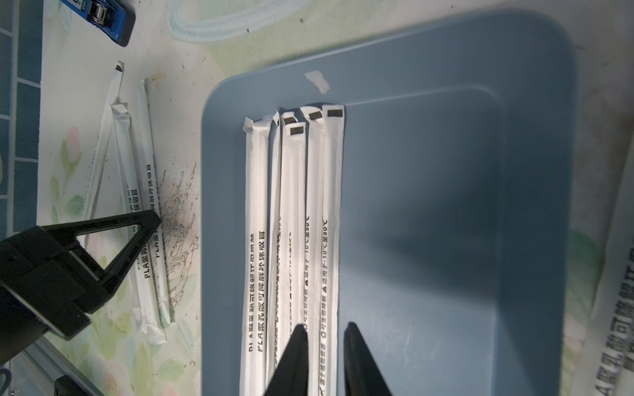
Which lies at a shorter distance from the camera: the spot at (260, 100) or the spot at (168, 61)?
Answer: the spot at (260, 100)
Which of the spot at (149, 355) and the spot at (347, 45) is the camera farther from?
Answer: the spot at (149, 355)
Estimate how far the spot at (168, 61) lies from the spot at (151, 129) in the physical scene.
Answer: approx. 6.7 cm
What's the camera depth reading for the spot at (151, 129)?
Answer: approx. 23.8 cm
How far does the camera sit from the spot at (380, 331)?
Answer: approx. 14.5 cm
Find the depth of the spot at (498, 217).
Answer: approx. 11.9 cm
